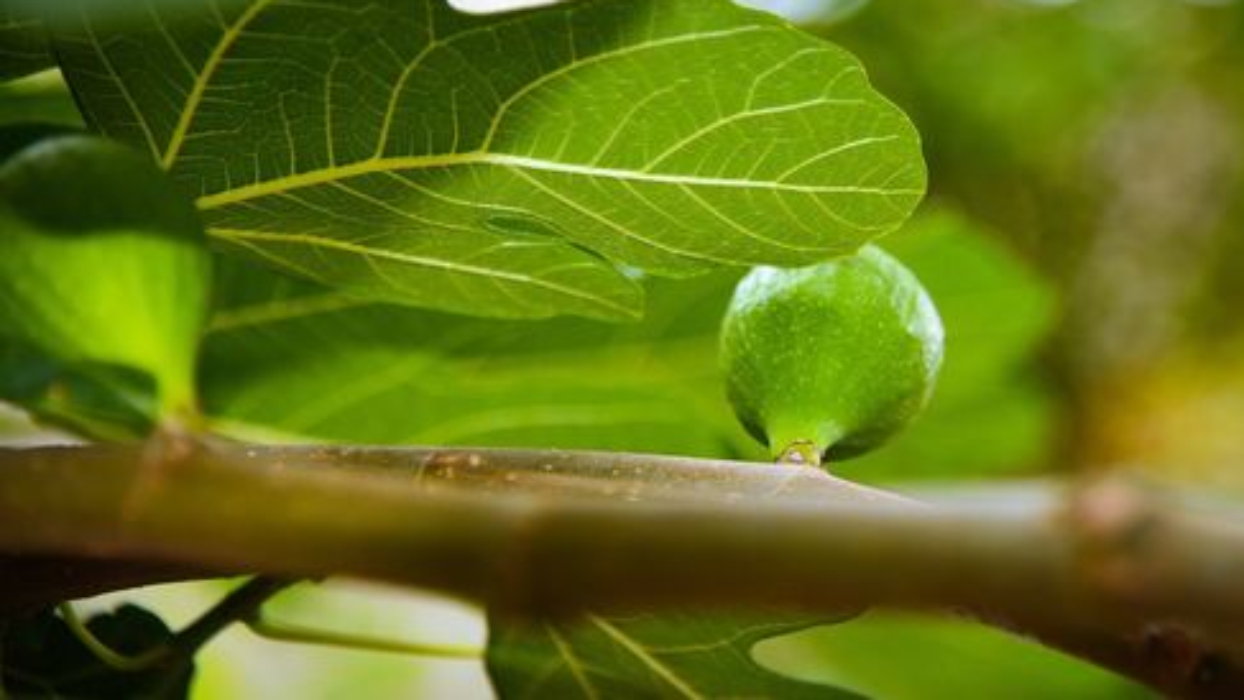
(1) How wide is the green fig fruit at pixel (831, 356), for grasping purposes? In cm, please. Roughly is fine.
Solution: 3 cm
